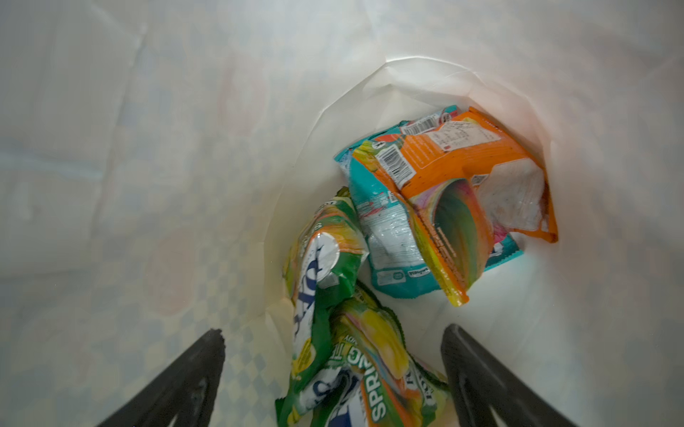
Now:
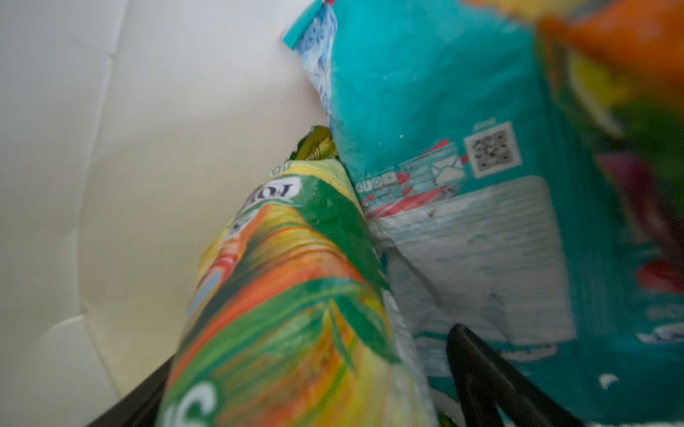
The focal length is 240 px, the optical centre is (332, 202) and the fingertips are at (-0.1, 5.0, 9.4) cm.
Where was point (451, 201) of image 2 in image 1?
[384, 210]
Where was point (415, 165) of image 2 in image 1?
[374, 199]
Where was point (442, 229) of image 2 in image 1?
[382, 220]
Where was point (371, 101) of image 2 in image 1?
[361, 182]
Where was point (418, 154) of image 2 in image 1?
[375, 196]
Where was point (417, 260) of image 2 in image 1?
[375, 231]
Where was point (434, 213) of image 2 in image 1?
[380, 214]
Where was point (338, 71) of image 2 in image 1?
[352, 173]
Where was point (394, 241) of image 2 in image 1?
[368, 225]
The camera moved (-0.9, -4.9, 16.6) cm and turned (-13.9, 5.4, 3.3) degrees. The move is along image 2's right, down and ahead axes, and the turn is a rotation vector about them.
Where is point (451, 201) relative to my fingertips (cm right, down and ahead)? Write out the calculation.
Match in image 1: (384, 210)
Lens distortion: small
Corrected for the turn = (384, 210) rotated by (13.9, -5.4, -3.3) degrees = (360, 149)
Disparity in x = 360 - 451 = -91 px
Pixels from centre = 360 - 332 = 28 px
Depth = (focal length * move right - pixels from centre * move ahead) / disparity = (240 * (-0.9) - 28 * 16.6) / (-91) = (-216 - 464.8) / (-91) = -680.8 / (-91) = 7.5 cm
Right of the camera = (x - centre x) * depth / focal length = (451 - 332) * 7.5 / 240 = 3.7 cm
Down from the camera = (y - centre y) * depth / focal length = (201 - 202) * 7.5 / 240 = 0.0 cm
Offset = (right, down, depth) - fingertips = (3.7, 0.0, 7.5) - (-0.1, 5.0, 9.4) = (3.8, -5.0, -1.9) cm
Between the fingers? no
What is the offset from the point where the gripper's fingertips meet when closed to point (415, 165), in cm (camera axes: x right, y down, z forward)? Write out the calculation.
Match in image 1: (374, 199)
Lens distortion: small
Corrected for the turn = (374, 199) rotated by (13.9, -5.4, -3.3) degrees = (350, 138)
Disparity in x = 350 - 415 = -65 px
Pixels from centre = 350 - 332 = 18 px
Depth = (focal length * move right - pixels from centre * move ahead) / disparity = (240 * (-0.9) - 18 * 16.6) / (-65) = (-216 - 298.8) / (-65) = -514.8 / (-65) = 7.9 cm
Right of the camera = (x - centre x) * depth / focal length = (415 - 332) * 7.9 / 240 = 2.7 cm
Down from the camera = (y - centre y) * depth / focal length = (165 - 202) * 7.9 / 240 = -1.2 cm
Offset = (right, down, depth) - fingertips = (2.7, -1.2, 7.9) - (-0.1, 5.0, 9.4) = (2.8, -6.2, -1.5) cm
Between the fingers? no
